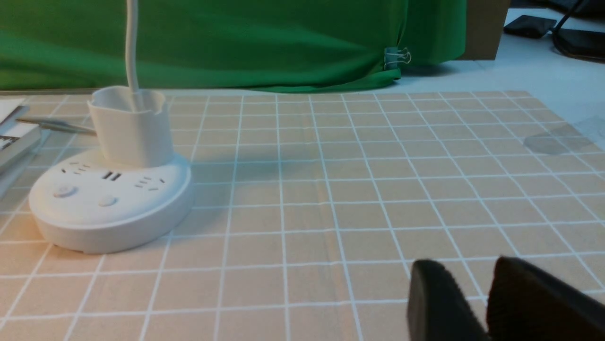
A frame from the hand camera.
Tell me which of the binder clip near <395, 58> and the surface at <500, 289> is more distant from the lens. The binder clip near <395, 58>
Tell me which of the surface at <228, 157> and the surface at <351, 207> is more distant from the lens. The surface at <228, 157>
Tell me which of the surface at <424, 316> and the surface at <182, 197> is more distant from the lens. The surface at <182, 197>
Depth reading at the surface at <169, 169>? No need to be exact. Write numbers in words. Thirty-eight centimetres
